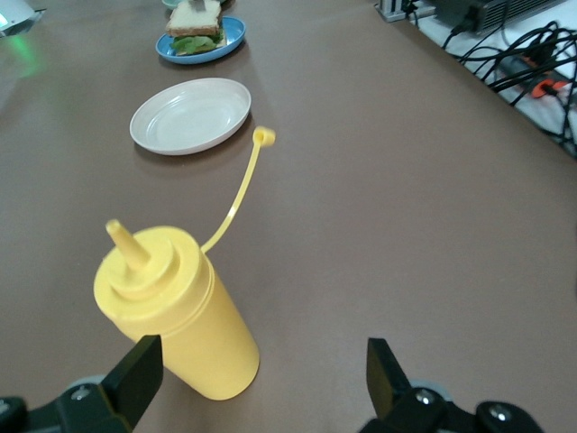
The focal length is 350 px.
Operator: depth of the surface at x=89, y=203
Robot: 48.7 centimeters.
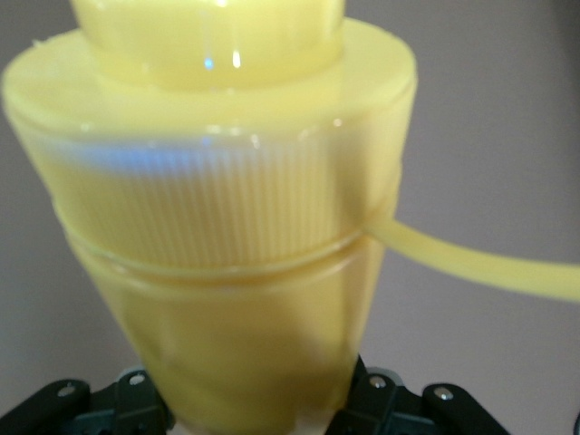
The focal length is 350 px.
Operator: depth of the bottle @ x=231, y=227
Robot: 8.2 centimeters.
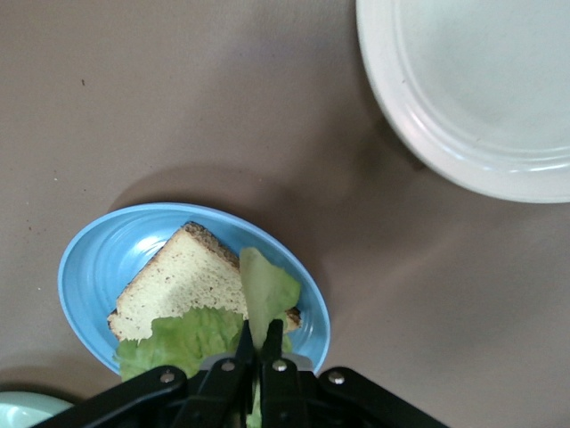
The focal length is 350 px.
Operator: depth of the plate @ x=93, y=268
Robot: 24.3 centimeters.
